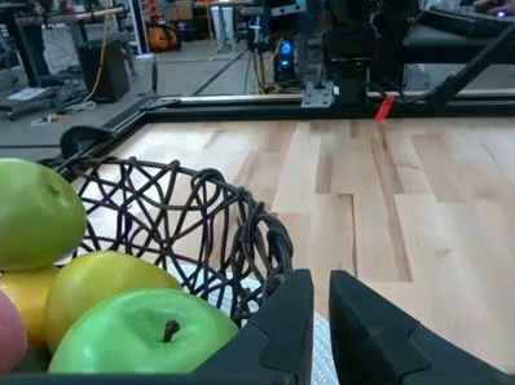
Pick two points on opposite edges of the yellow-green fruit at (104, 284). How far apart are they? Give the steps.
True size ≈ 6.6 cm
Edge pixels: (44, 314), (149, 262)
Size in the image = √((149 - 44)² + (314 - 262)²) = 117 px
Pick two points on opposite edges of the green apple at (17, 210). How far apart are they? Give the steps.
True size ≈ 7.4 cm
Edge pixels: (17, 159), (17, 270)
Size in the image = 270 - 159 = 111 px
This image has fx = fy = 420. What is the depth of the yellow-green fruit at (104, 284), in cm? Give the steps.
Distance from the camera = focal length × true size / size in the image = 420 × 6.6 / 117 = 23.7 cm
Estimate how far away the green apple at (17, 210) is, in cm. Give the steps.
Distance from the camera = focal length × true size / size in the image = 420 × 7.4 / 111 = 28.0 cm
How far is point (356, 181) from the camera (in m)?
0.518
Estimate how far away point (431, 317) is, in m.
0.319
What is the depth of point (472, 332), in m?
0.304
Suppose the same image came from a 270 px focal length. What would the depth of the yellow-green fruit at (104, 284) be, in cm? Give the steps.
Distance from the camera = focal length × true size / size in the image = 270 × 6.6 / 117 = 15.2 cm
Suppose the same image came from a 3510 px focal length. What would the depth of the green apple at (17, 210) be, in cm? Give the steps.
Distance from the camera = focal length × true size / size in the image = 3510 × 7.4 / 111 = 234.0 cm
